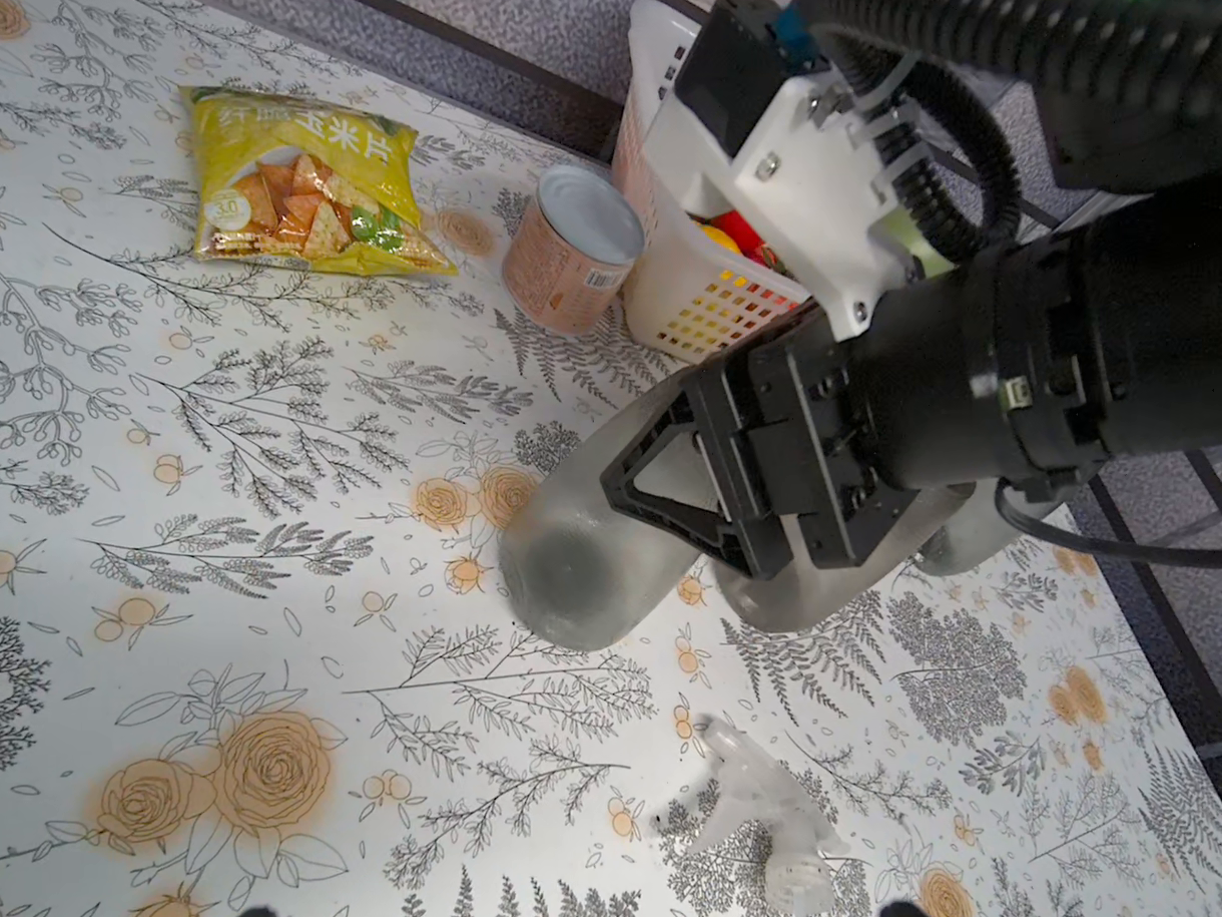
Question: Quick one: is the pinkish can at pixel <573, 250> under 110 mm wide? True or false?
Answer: true

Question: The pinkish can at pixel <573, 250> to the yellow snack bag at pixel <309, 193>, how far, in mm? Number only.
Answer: 146

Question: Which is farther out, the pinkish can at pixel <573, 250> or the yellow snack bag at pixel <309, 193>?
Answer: pinkish can

